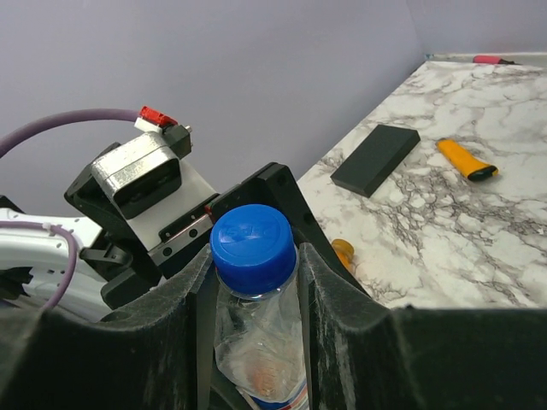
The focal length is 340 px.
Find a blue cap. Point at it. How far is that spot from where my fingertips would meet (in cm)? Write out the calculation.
Where the fingertips would meet: at (263, 251), depth ≈ 14.9 cm
Blue cap: at (254, 246), depth ≈ 11.2 cm
Forward = object depth - fingertip depth = 11.2 - 14.9 = -3.7 cm
Right of the fingertips ≈ -0.2 cm
Down from the fingertips ≈ -0.6 cm
Straight-line distance = sqrt(forward^2 + right^2 + down^2) = sqrt((-3.7)^2 + (-0.2)^2 + (-0.6)^2) = 3.8 cm
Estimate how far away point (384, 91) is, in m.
0.850
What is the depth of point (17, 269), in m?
0.422
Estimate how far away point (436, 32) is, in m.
0.783
